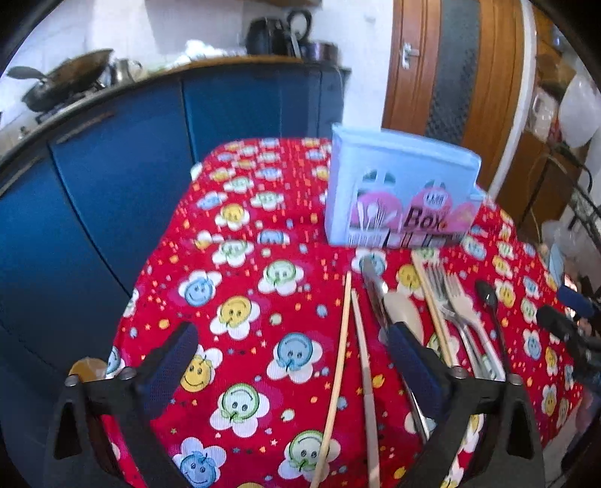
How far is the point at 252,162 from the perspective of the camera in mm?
369

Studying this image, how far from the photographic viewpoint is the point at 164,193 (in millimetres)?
576

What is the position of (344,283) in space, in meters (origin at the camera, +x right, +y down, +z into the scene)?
(0.043, 0.023, 0.200)

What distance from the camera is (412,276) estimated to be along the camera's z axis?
20.4cm

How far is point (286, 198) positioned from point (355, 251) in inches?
4.75

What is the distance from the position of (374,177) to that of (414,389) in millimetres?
167

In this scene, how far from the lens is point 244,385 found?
0.14m

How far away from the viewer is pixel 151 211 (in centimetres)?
56.4

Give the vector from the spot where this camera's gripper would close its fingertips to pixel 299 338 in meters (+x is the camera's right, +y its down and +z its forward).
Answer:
(0.004, 0.025, 0.035)

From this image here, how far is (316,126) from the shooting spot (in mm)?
1180

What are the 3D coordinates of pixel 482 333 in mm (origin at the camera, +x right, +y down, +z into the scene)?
(168, 68, 150)

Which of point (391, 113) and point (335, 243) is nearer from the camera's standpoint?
point (335, 243)

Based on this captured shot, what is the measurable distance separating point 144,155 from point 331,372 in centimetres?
62.3

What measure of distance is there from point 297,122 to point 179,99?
2.203 feet

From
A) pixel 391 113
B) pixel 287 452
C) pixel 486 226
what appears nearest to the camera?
pixel 287 452

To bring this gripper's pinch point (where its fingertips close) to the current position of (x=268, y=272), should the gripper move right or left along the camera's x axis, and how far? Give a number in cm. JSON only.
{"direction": "left", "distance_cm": 2.4}

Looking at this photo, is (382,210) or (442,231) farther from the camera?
(442,231)

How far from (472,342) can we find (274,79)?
3.259 ft

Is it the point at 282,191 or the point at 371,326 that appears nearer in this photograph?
the point at 371,326

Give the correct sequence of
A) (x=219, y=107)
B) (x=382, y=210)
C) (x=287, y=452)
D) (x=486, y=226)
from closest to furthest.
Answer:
(x=287, y=452) < (x=382, y=210) < (x=486, y=226) < (x=219, y=107)

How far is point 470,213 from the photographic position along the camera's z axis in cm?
21.2

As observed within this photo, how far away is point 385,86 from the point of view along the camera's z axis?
111.5 centimetres

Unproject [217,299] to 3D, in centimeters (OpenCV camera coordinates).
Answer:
(-6.6, 3.6, 18.8)

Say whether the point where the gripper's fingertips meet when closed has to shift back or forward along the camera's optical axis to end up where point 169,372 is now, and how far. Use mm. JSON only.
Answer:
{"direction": "back", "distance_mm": 56}

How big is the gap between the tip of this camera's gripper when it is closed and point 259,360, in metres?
0.05

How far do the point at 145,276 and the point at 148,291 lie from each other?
2.3 centimetres

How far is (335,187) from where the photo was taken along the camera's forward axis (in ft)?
0.69
